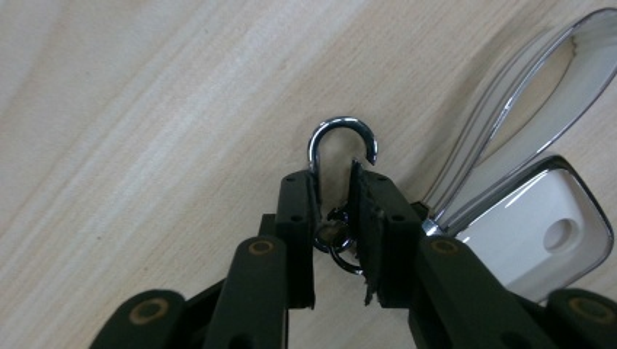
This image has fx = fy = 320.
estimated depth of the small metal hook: 0.098 m
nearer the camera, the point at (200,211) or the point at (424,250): The point at (424,250)
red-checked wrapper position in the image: No red-checked wrapper visible
